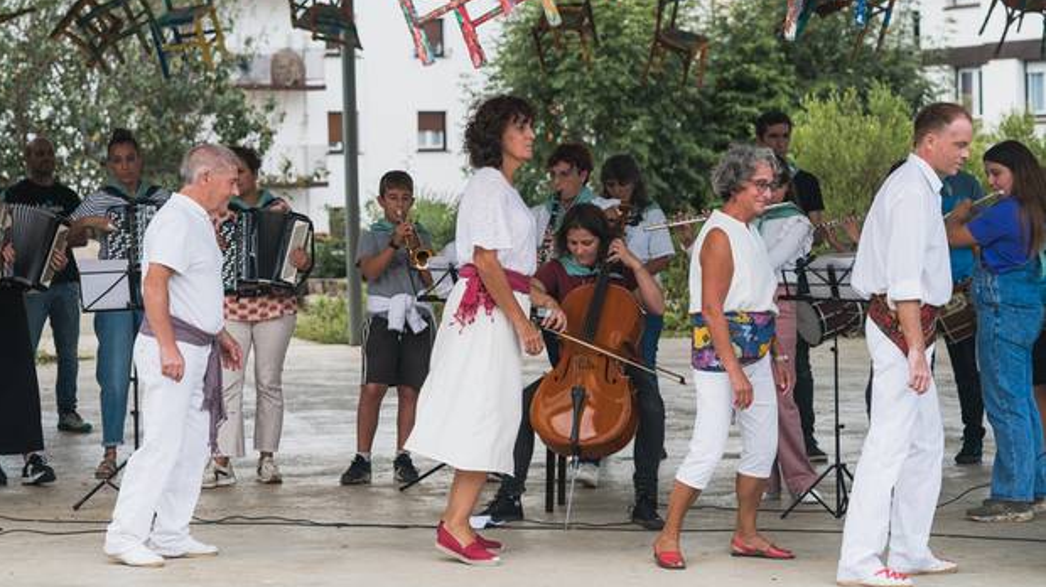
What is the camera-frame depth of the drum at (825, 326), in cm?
1046.1
